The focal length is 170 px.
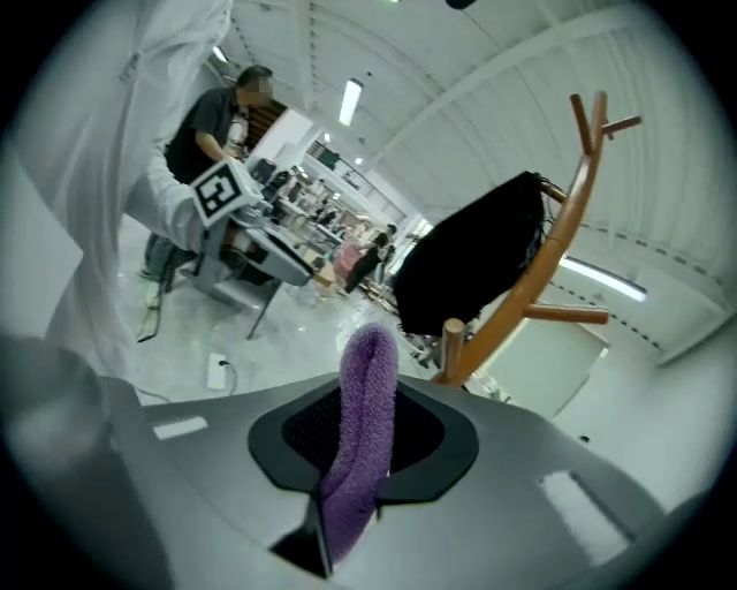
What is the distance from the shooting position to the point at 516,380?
2.519 meters

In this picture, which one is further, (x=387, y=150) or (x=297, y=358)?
(x=387, y=150)

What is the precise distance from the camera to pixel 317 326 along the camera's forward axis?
202.8 centimetres

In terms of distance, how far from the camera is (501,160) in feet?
4.770

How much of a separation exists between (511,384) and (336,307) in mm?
3635

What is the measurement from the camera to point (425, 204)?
402.9 centimetres

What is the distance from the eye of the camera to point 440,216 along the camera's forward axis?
3.695 meters

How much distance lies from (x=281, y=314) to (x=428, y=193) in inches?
147.56

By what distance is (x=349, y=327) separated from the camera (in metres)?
2.498

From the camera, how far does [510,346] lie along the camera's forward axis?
115.82 inches

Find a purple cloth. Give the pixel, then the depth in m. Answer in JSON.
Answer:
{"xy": [366, 405], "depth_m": 0.070}

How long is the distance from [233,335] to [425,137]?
3.285m

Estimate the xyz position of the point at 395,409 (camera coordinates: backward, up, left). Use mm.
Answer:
(-76, -59, -13)

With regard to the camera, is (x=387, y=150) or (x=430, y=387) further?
(x=387, y=150)

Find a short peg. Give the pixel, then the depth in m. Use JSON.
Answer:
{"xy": [451, 340], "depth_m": 0.137}

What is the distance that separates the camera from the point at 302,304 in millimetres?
2191

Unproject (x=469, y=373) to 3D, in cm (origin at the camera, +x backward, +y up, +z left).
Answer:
(-17.6, -9.9, -11.7)

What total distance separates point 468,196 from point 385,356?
3.478 metres

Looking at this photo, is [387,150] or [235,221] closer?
[235,221]
